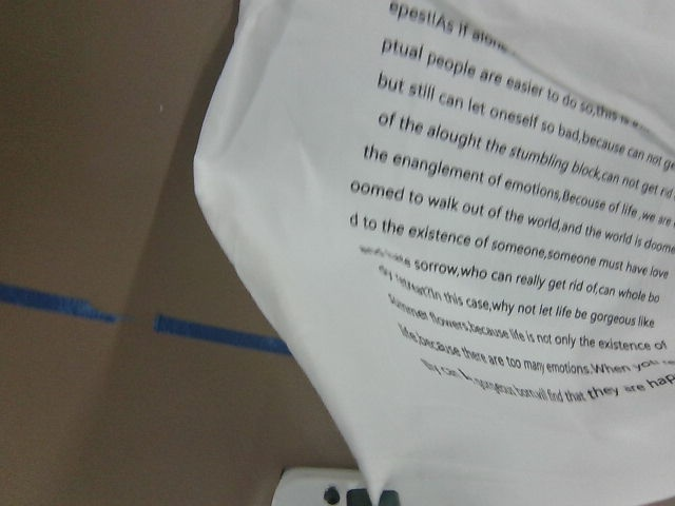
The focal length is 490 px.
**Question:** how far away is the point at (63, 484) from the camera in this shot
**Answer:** Its depth is about 293 millimetres.

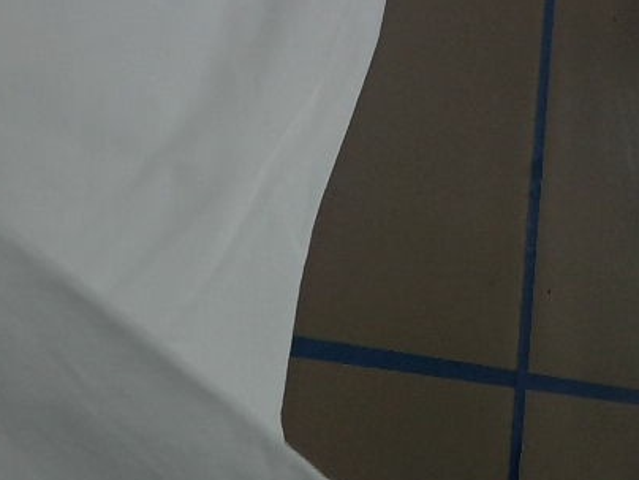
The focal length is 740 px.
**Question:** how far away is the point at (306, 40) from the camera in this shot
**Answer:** Its depth is about 358 millimetres.

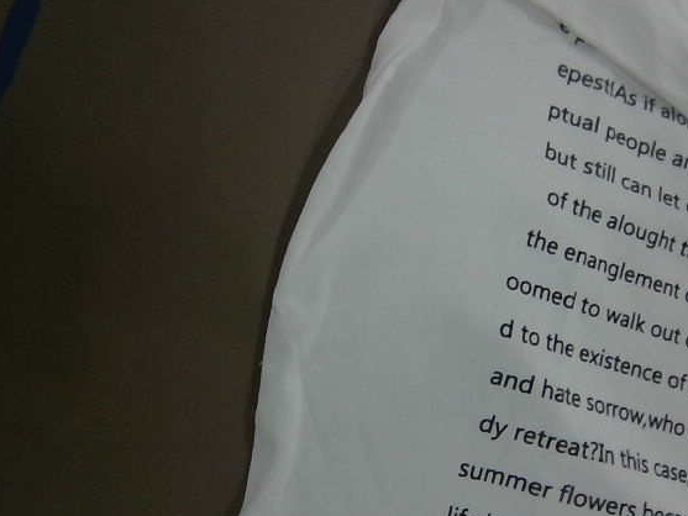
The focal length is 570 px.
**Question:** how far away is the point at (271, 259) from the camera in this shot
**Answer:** Its depth is about 240 millimetres.

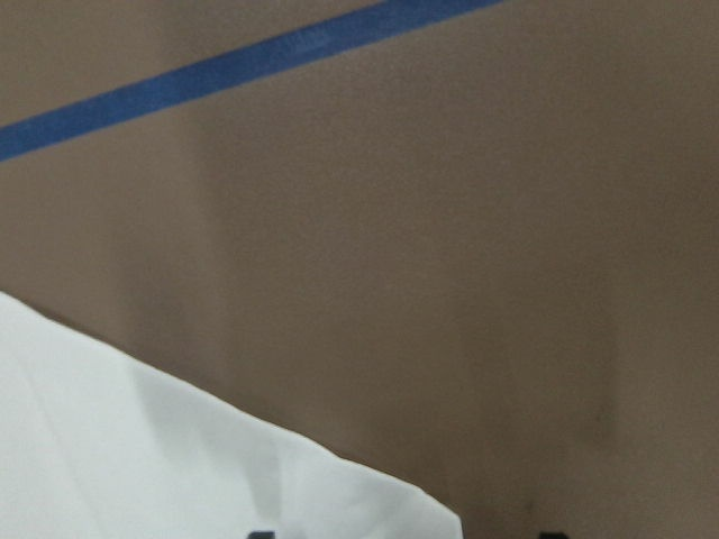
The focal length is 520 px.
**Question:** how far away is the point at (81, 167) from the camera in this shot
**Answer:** Its depth is about 164 millimetres.

